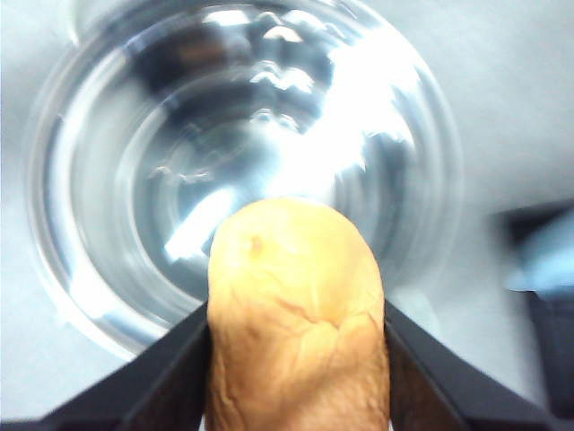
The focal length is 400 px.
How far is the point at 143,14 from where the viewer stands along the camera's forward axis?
24.3cm

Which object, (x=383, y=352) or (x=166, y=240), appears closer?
(x=383, y=352)

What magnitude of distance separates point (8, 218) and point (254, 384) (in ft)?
1.152

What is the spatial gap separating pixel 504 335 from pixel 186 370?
36.6 cm

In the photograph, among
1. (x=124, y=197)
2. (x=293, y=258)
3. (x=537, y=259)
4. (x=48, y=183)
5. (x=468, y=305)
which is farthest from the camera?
(x=468, y=305)

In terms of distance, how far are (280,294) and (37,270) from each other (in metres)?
0.332

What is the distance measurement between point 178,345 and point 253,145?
10.36 inches

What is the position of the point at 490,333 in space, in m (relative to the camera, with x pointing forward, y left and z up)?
(0.374, -0.179, -0.109)

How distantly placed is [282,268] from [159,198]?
241 millimetres

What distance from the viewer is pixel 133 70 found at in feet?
0.858

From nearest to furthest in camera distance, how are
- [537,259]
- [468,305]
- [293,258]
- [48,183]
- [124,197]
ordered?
1. [293,258]
2. [48,183]
3. [124,197]
4. [537,259]
5. [468,305]

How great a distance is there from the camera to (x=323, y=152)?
34.5 cm

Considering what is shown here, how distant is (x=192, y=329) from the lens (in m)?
0.102

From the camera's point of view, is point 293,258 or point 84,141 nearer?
point 293,258

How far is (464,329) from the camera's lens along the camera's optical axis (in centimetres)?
37.3

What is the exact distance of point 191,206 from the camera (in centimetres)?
33.2

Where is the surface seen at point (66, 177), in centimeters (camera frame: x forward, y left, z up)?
(24.6, 13.7, 2.2)

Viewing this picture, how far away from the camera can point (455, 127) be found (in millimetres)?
394

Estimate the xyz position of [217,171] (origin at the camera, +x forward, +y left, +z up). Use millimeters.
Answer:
(338, 65, 35)

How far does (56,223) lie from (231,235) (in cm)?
17.3

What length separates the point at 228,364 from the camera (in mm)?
98

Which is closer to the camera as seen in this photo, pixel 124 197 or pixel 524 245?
pixel 124 197

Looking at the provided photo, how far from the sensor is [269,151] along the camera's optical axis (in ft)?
1.126
